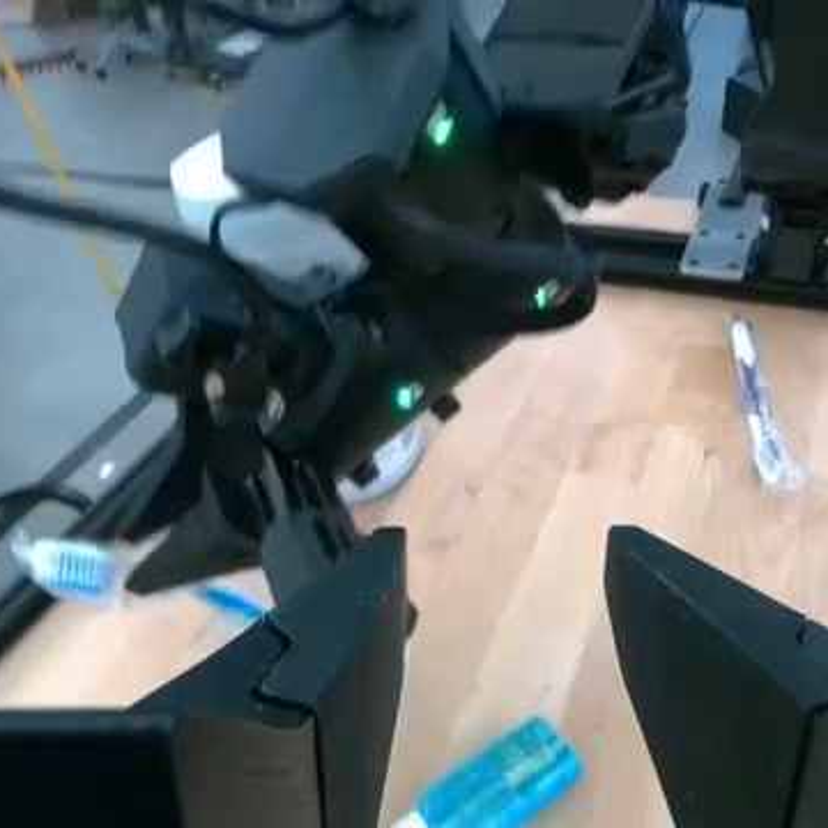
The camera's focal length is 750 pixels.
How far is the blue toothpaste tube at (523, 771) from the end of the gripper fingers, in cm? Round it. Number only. 25
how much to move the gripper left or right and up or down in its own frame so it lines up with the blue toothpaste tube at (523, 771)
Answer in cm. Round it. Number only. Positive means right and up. [3, -19]
